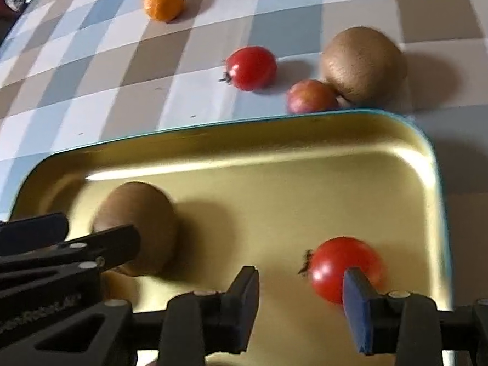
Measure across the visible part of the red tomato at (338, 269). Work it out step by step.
Physical size ≈ 3.6 cm
Edges: (310, 280), (378, 255)
Size in the image = √((378 − 310)² + (280 − 255)²) = 72 px
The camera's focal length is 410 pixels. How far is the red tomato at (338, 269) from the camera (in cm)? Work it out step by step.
Depth = focal length × physical size / size in the image = 410 × 3.6 / 72 = 20.5 cm
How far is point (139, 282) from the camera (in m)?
0.25
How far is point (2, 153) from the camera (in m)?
0.37
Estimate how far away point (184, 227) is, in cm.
25.8
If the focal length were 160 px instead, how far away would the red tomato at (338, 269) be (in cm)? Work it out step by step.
Depth = focal length × physical size / size in the image = 160 × 3.6 / 72 = 8.0 cm
